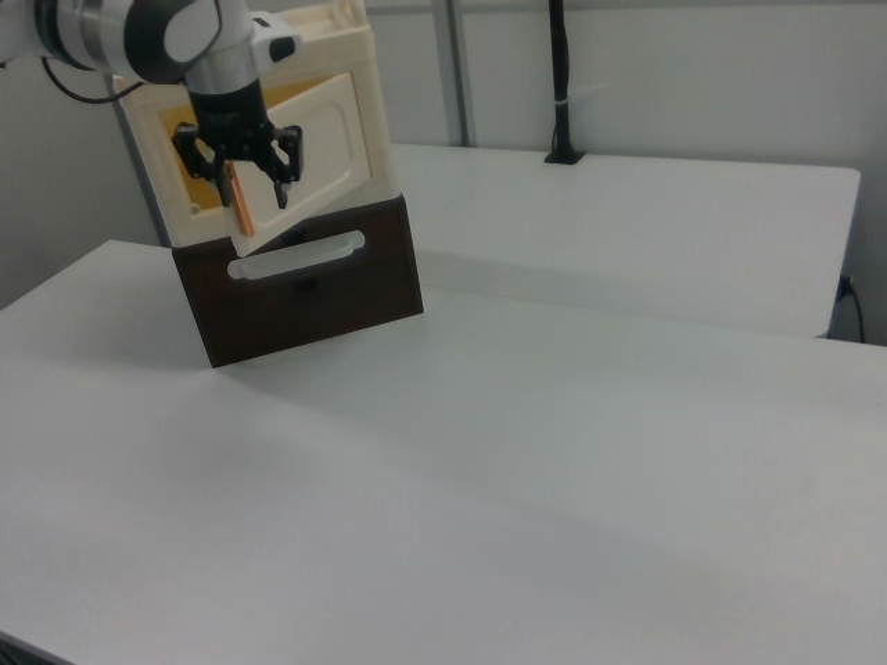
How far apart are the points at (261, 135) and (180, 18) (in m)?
0.21
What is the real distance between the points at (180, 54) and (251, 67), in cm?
12.1
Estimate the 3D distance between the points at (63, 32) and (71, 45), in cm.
1.1
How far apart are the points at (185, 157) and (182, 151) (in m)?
0.008
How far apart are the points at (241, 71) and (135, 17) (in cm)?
15.3
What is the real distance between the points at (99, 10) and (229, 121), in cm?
19.3
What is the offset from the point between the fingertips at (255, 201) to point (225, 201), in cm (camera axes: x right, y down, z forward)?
-3.4, 0.2, -1.1
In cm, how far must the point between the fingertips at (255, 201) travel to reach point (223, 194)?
3.9
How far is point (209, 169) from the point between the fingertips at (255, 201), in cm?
6.6
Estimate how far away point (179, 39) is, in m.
0.73
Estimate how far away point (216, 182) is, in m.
0.98
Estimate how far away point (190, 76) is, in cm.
83.4
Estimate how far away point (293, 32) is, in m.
0.87
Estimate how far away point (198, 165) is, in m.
0.96
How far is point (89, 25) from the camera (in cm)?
71.0
